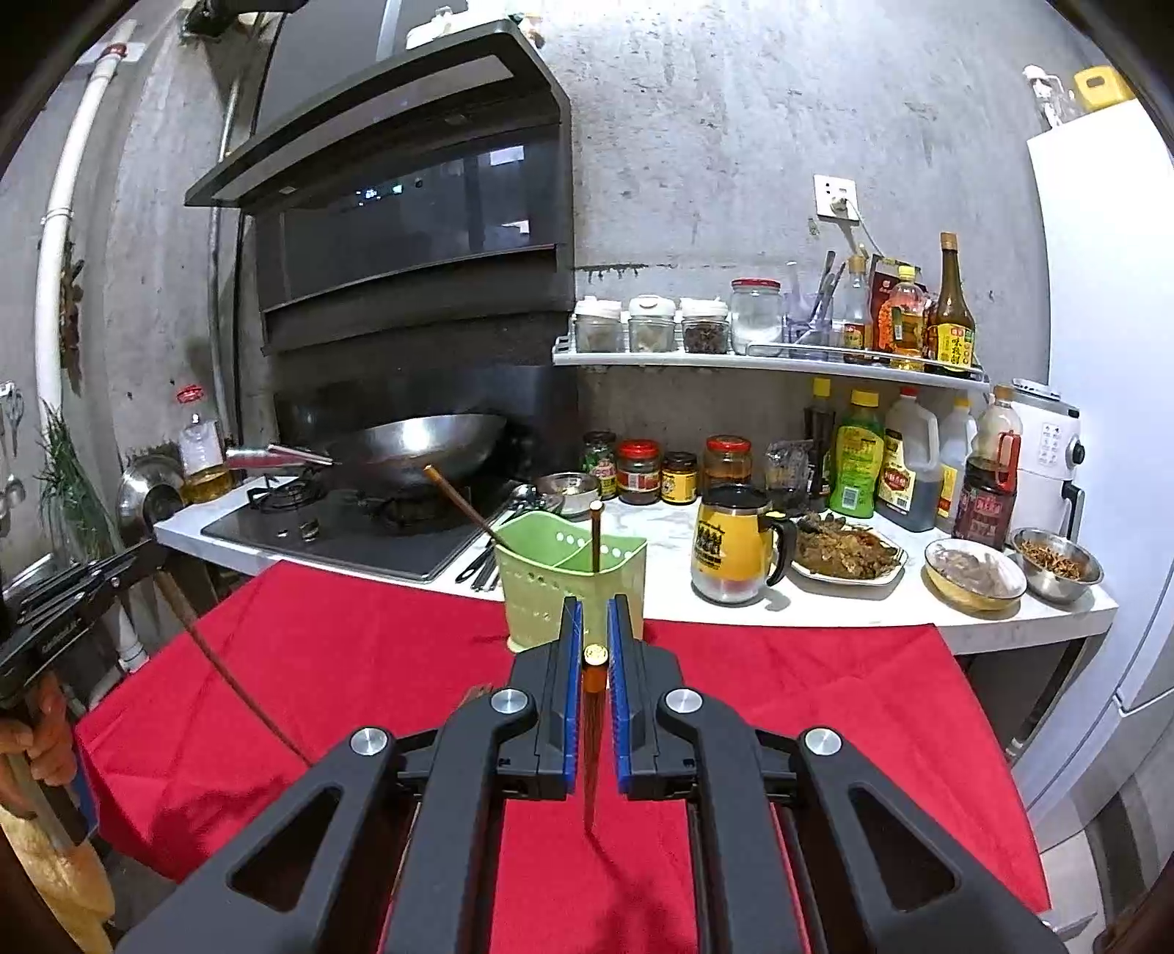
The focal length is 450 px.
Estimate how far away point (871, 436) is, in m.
0.704
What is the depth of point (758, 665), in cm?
42.3
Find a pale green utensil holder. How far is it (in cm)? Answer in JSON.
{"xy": [544, 568], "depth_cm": 39.5}
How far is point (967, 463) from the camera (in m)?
0.585
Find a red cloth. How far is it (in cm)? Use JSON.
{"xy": [336, 654], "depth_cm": 44.2}
